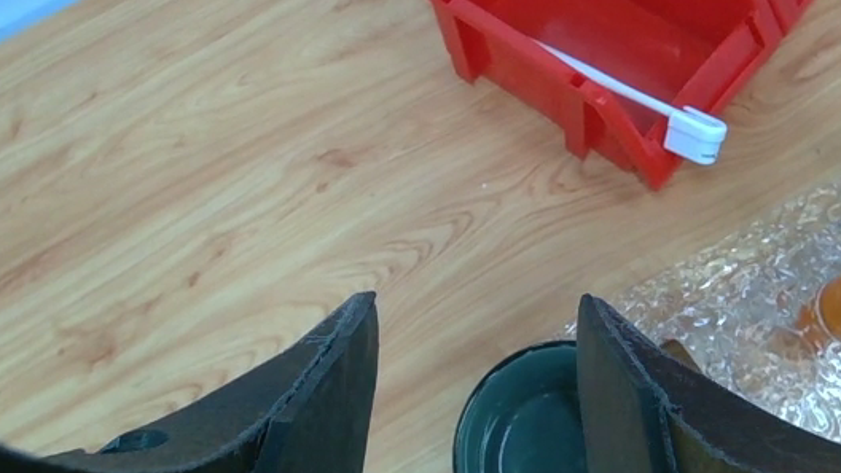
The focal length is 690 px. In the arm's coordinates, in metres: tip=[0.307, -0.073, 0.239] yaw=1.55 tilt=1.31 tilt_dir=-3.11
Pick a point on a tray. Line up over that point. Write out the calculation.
Tray: pixel (768, 300)
Where the gripper would land: (557, 434)
Offset right in the image: about 0.113 m
Offset up in the image: about 0.068 m
Image right, in the arm's axes = (cos(yaw), sin(yaw)) = (cos(1.55), sin(1.55)) = (0.021, 1.000)
Image up, in the arm's axes = (-sin(yaw), cos(yaw)) = (-1.000, 0.021)
Move = offset right * image right + offset up * image up = 0.113 * (0.021, 1.000) + 0.068 * (-1.000, 0.021) = (-0.066, 0.114) m
New position = tip + move = (0.307, -0.073) + (-0.066, 0.114) = (0.241, 0.041) m
Length of the move = sqrt((-0.066)^2 + 0.114^2) = 0.132 m
Lined up before the move (within 0.02 m)? 0.132 >= 0.02, so no
